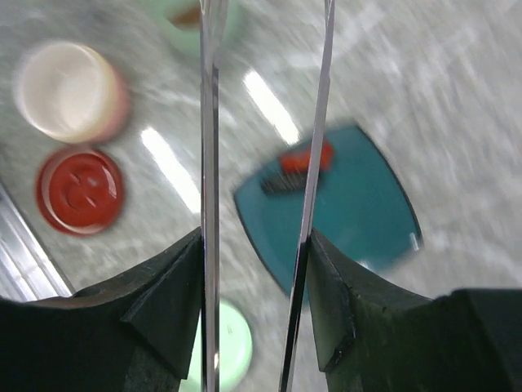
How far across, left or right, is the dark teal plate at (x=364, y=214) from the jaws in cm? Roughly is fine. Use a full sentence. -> The left/right gap between the gripper fingers and the dark teal plate measures 12 centimeters to the right.
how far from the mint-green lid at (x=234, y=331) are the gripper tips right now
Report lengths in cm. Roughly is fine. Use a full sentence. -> The gap between the jaw tips and the mint-green lid at (x=234, y=331) is about 30 centimeters.
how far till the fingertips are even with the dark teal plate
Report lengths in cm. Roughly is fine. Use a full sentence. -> The approach-axis offset between the TCP and the dark teal plate is 14 centimeters.
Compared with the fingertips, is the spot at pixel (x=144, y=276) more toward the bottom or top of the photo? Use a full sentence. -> The spot at pixel (x=144, y=276) is nearer the bottom of the photo than the fingertips.
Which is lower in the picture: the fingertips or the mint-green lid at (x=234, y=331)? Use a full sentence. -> In the picture, the mint-green lid at (x=234, y=331) appears lower than the fingertips.
